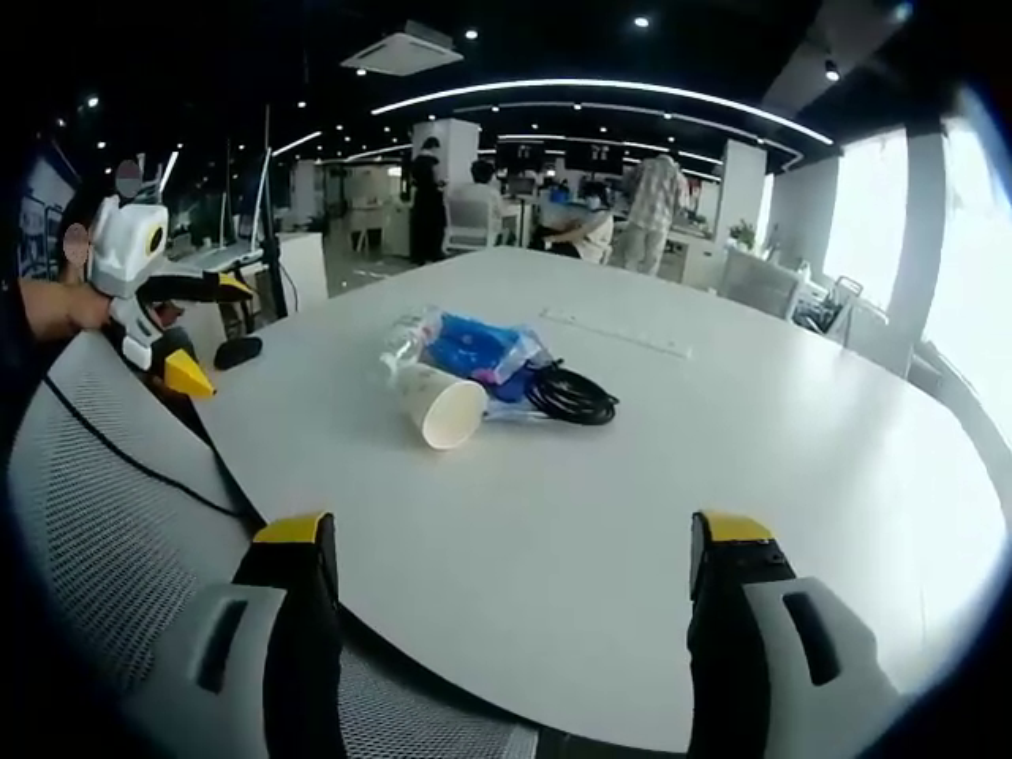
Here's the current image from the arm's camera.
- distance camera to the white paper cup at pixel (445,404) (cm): 31
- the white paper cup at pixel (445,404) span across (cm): 9
